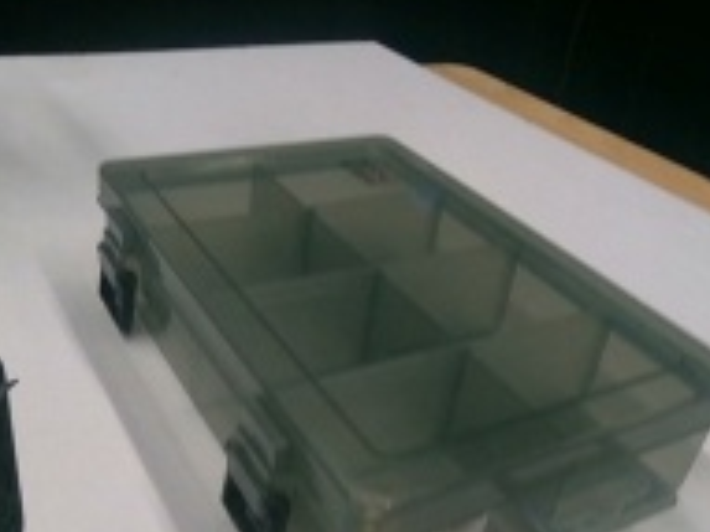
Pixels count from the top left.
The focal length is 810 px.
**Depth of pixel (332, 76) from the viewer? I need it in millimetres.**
613

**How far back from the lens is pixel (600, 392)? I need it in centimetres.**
22.1

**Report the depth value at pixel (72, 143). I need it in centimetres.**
44.1

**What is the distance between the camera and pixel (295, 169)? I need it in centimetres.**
33.7

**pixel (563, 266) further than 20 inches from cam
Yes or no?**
no

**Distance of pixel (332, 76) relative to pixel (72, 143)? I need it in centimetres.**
23.2

